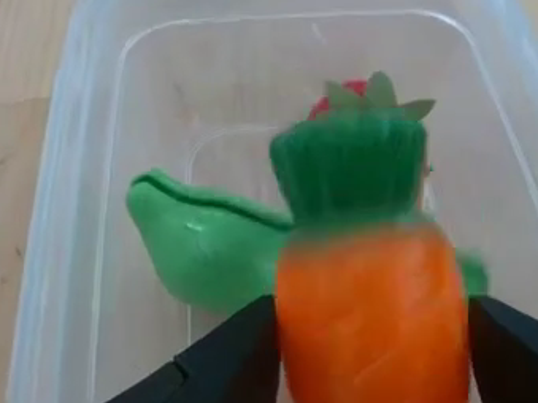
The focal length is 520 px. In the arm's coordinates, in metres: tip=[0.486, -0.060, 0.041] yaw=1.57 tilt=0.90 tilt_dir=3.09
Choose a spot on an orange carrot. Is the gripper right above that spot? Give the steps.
Orange carrot: at (373, 348)
Going straight down, the gripper lands at: (379, 323)
Offset right in the picture ≈ -0.004 m
Offset up in the picture ≈ -0.011 m
Picture right, in the arm's axes = (cos(yaw), sin(yaw)) = (cos(1.57), sin(1.57)) = (0.001, 1.000)
Picture up, in the arm's axes = (-sin(yaw), cos(yaw)) = (-1.000, 0.001)
Move = offset right × picture right + offset up × picture up = -0.004 × (0.001, 1.000) + (-0.011) × (-1.000, 0.001) = (0.011, -0.004) m
Goal = tip + move = (0.486, -0.060) + (0.011, -0.004) = (0.497, -0.064) m
Length of the move = √(0.011² + (-0.004)²) = 0.012 m
Lined up (within 0.02 m)? 0.012 < 0.02, so yes
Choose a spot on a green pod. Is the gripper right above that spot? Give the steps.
Green pod: at (194, 237)
Going straight down, the gripper lands at: (379, 323)
Offset right in the picture ≈ -0.043 m
Offset up in the picture ≈ 0.023 m
Picture right, in the arm's axes = (cos(yaw), sin(yaw)) = (cos(1.57), sin(1.57)) = (0.001, 1.000)
Picture up, in the arm's axes = (-sin(yaw), cos(yaw)) = (-1.000, 0.001)
Move = offset right × picture right + offset up × picture up = -0.043 × (0.001, 1.000) + 0.023 × (-1.000, 0.001) = (-0.023, -0.043) m
Goal = tip + move = (0.486, -0.060) + (-0.023, -0.043) = (0.463, -0.103) m
Length of the move = √((-0.023)² + (-0.043)²) = 0.049 m
Lined up (within 0.02 m)? 0.049 ≥ 0.02, so no
